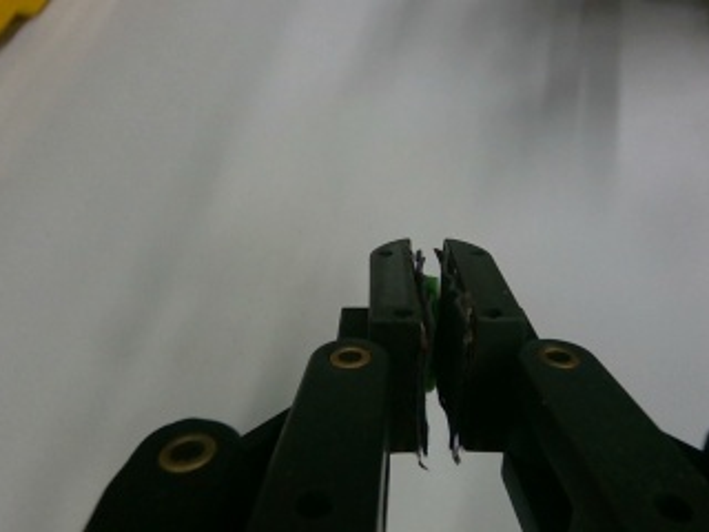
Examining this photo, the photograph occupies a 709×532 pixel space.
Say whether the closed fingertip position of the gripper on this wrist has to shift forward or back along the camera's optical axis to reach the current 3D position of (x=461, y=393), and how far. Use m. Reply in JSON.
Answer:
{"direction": "back", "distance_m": 0.035}

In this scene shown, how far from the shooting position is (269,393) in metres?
0.172

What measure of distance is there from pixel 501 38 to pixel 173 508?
272mm

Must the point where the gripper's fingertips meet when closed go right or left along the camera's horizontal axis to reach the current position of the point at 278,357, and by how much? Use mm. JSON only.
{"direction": "left", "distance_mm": 44}

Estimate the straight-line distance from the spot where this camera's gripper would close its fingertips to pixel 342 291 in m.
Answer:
0.080

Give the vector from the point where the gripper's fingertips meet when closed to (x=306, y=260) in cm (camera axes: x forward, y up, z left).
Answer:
(8.3, 0.9, 3.5)

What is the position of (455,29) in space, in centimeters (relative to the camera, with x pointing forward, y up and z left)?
(25.7, 12.8, -5.5)

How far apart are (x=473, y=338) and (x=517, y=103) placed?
0.197 metres

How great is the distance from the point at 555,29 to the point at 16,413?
30.4 cm

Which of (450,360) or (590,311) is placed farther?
(590,311)

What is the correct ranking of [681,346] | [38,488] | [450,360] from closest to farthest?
[450,360], [38,488], [681,346]

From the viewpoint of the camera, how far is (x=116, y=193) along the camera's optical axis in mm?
205

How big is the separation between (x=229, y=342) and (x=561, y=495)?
140 mm

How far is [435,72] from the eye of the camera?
243 millimetres

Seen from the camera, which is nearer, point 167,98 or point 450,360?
point 450,360

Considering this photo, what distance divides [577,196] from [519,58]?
0.286 feet

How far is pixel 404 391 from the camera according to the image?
0.078m

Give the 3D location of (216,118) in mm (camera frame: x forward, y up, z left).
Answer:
(225, 68, 64)

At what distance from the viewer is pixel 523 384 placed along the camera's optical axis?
0.219 feet

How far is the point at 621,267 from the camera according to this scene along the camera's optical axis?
198mm

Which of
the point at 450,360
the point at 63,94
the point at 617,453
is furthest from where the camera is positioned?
the point at 63,94

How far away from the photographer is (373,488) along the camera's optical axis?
1.94 inches

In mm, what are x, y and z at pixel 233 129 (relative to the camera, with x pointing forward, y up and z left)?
(223, 62, 55)

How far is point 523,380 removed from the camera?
0.067 metres

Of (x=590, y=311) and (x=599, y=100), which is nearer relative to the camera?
(x=590, y=311)

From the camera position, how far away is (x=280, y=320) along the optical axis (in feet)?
0.602
